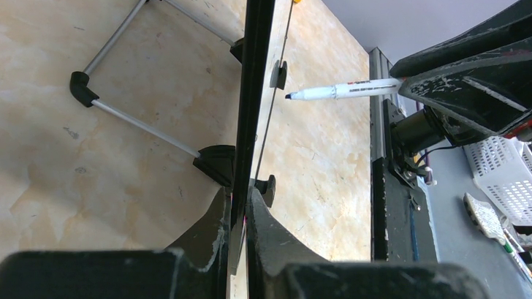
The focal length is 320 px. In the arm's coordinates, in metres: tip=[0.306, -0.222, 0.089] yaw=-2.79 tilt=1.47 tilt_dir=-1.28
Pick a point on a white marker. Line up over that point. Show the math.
White marker: pixel (376, 87)
Spot straight below the gripper: (167, 243)
Offset right in the picture ~ 0.080 m
Offset up in the picture ~ 0.085 m
Picture right, in the arm's axes = (cos(yaw), sin(yaw)) = (cos(-2.79), sin(-2.79)) = (-0.939, -0.344)
Picture up, in the arm's axes = (-sin(yaw), cos(yaw)) = (0.344, -0.939)
Move = offset right * picture right + offset up * picture up = 0.080 * (-0.939, -0.344) + 0.085 * (0.344, -0.939) = (-0.046, -0.107) m
Goal = tip + move = (0.306, -0.222) + (-0.046, -0.107) = (0.260, -0.329) m
Distance to move = sqrt((-0.046)**2 + (-0.107)**2) = 0.116 m
Lined up already (within 0.02 m)? 0.116 >= 0.02, so no
